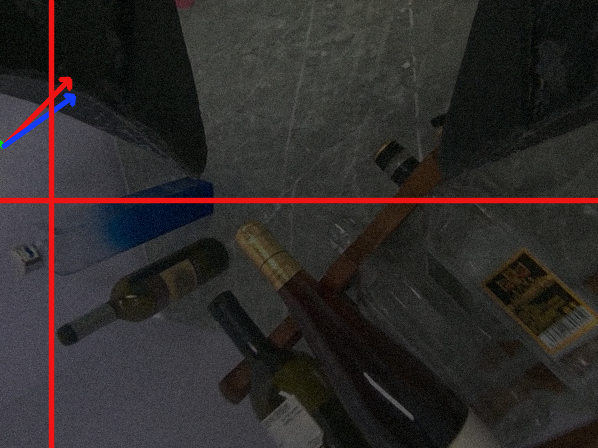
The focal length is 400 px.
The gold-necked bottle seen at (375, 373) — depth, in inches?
11.2 in
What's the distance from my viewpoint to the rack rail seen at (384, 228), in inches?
11.4 in
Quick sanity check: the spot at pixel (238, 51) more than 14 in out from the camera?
yes
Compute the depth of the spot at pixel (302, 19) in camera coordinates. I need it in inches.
20.6 in
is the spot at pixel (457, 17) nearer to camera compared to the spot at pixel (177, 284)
yes
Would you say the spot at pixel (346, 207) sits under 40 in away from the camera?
yes
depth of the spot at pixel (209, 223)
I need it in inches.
29.1 in
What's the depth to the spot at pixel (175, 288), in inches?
24.9 in
